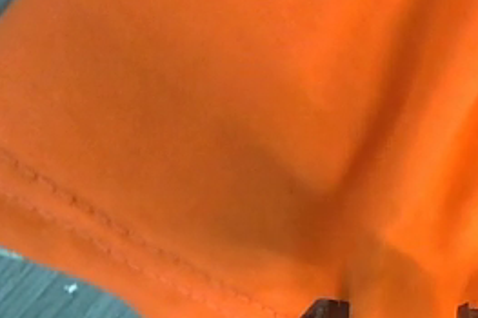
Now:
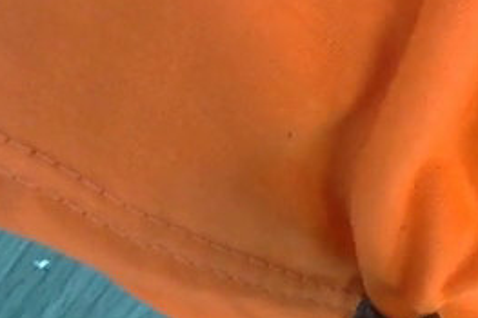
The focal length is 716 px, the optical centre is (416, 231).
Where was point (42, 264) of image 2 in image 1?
[71, 289]
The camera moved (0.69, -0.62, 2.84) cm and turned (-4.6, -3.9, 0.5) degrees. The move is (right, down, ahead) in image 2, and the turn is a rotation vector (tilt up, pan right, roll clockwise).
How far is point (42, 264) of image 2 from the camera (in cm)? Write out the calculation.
Match in image 1: (71, 289)
Lens distortion: small
Corrected for the turn = (71, 289) rotated by (4.6, 3.9, -0.5) degrees = (131, 233)
Disparity in x = 131 - 42 = 89 px
Pixels from centre = 131 - 416 = -285 px
Depth = (focal length * move right - pixels from centre * move ahead) / disparity = (716 * 0.69 - (-285) * 2.84) / 89 = (494.04 - (-809.4)) / 89 = 1303.44 / 89 = 14.6 cm
